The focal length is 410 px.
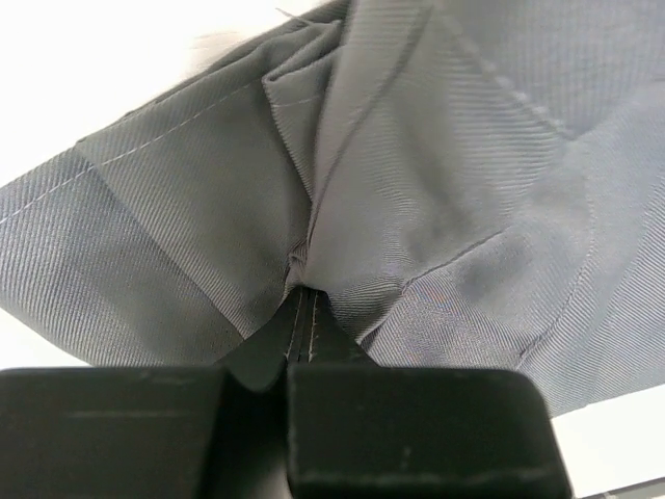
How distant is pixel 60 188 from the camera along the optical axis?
112mm

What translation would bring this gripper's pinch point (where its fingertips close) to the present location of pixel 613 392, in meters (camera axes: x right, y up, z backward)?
(0.123, -0.040, -0.015)

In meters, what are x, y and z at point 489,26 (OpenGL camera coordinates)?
(0.043, 0.059, -0.105)

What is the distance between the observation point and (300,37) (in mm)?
103

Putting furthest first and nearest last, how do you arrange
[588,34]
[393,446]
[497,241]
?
[497,241] → [588,34] → [393,446]

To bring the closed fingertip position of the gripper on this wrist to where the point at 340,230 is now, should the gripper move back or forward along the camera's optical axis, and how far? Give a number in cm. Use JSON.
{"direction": "back", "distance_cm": 2.7}

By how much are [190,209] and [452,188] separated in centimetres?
7.8

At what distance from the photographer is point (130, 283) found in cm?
12.9

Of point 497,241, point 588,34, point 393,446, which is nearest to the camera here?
point 393,446

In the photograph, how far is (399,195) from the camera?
12.2 centimetres

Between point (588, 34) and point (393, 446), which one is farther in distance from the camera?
point (588, 34)

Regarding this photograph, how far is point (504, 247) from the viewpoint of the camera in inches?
5.28

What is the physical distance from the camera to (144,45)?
0.320ft

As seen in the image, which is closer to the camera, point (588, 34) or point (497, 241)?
point (588, 34)

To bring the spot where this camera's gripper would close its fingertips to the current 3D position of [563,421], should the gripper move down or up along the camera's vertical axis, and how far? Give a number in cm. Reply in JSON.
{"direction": "down", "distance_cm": 5.7}

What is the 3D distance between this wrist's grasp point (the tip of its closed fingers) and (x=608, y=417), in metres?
0.147

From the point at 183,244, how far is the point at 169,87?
0.044 m

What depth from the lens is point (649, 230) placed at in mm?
134

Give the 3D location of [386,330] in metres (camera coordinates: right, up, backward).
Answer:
(0.021, -0.026, -0.141)

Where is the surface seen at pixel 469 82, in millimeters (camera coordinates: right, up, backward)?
(39, 46, -110)

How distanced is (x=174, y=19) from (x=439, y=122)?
0.073 m

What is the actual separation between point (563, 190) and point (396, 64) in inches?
2.65

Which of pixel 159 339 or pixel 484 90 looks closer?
pixel 484 90

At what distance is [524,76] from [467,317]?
0.078 m

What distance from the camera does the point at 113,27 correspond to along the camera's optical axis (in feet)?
0.310

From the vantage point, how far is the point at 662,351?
0.155 m
